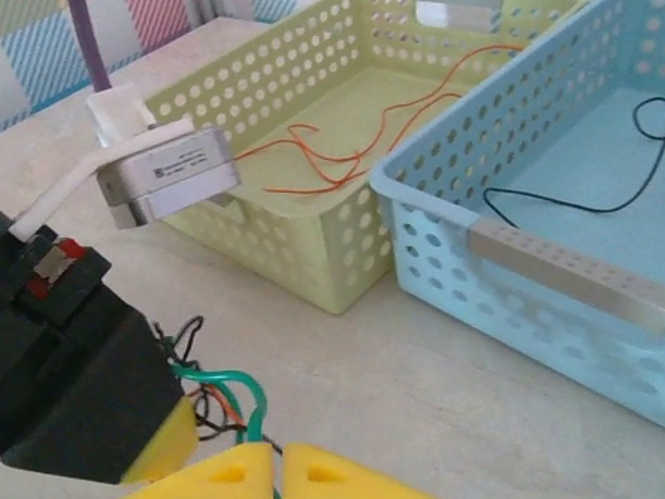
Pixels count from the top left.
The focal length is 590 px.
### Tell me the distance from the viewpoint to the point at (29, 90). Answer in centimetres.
68.4 centimetres

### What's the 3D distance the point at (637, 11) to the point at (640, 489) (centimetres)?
33.2 centimetres

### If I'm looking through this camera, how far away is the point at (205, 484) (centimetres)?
7.4 centimetres

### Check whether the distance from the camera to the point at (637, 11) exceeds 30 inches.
No

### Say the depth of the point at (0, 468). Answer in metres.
0.287 metres

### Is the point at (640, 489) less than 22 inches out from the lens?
Yes

